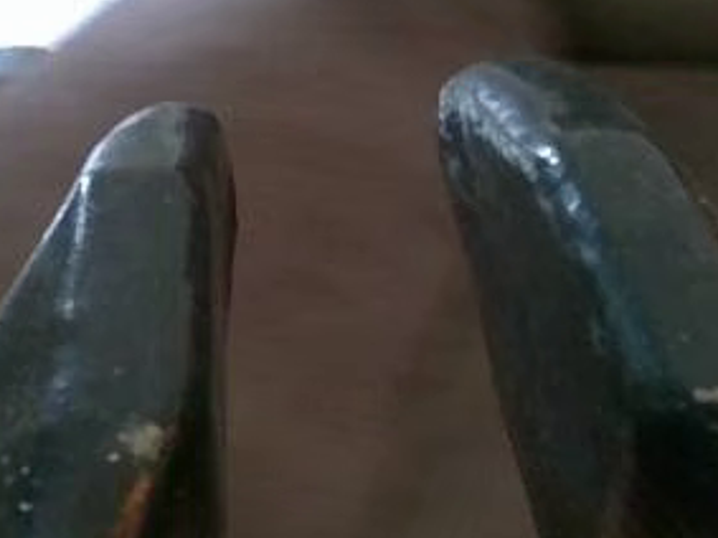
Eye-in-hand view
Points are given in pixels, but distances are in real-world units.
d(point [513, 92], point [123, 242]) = 3.6 centimetres
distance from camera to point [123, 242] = 6.5 centimetres
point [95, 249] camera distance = 6.5 centimetres
